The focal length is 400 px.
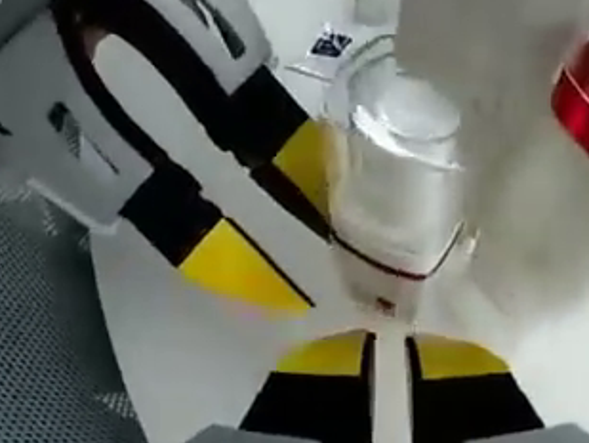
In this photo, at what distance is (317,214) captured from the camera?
0.434ft

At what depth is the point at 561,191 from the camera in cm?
6.3

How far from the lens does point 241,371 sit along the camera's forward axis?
16.2 cm

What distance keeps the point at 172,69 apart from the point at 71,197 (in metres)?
0.050

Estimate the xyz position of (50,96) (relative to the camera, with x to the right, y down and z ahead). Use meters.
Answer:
(-0.069, -0.029, 0.092)

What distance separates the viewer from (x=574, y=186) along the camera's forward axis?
5.9cm

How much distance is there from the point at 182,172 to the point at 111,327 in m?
0.111

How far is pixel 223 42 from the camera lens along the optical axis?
0.383ft

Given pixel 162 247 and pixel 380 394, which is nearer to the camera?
pixel 162 247

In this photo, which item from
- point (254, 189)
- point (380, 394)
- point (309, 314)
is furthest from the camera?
point (254, 189)

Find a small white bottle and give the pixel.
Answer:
[391,174]

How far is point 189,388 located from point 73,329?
3.20 inches

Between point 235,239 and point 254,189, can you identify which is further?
point 254,189

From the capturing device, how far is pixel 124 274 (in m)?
0.193

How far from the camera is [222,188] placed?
0.208 meters

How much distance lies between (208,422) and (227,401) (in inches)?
0.52

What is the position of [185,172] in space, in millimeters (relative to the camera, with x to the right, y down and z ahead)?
(-32, -13, 114)

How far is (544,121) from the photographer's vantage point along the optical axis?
0.062 m
